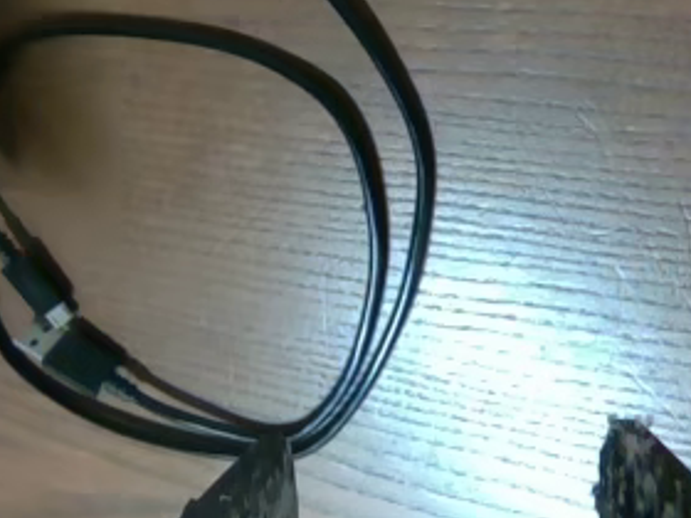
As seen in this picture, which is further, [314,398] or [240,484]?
[314,398]

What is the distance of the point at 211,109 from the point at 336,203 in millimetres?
46

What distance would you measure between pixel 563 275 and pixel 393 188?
0.171ft

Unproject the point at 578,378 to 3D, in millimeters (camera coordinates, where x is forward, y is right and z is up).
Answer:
(220, 65, -33)

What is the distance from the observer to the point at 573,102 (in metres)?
0.20

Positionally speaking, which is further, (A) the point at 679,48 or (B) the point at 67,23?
(B) the point at 67,23

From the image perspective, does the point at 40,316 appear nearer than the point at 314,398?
No

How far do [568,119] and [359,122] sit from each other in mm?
57

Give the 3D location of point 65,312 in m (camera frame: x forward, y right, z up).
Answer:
(0.280, -0.093, -0.017)

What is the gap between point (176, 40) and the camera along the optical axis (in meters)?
0.23

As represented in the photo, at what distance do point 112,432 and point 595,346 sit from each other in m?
0.17

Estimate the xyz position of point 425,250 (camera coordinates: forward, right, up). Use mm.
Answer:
(225, 23, 3)

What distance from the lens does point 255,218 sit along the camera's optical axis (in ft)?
0.80

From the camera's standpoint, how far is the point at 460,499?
0.817ft

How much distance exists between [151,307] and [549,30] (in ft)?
0.51

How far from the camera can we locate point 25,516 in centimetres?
33.0

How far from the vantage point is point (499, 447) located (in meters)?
0.24

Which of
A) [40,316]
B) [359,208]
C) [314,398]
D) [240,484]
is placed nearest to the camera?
[240,484]

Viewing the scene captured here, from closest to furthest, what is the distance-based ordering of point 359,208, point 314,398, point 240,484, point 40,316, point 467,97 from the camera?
1. point 240,484
2. point 467,97
3. point 359,208
4. point 314,398
5. point 40,316

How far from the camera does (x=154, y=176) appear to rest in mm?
251

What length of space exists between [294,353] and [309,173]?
59 millimetres

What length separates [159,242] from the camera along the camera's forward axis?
0.26 m

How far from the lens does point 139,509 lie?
304mm
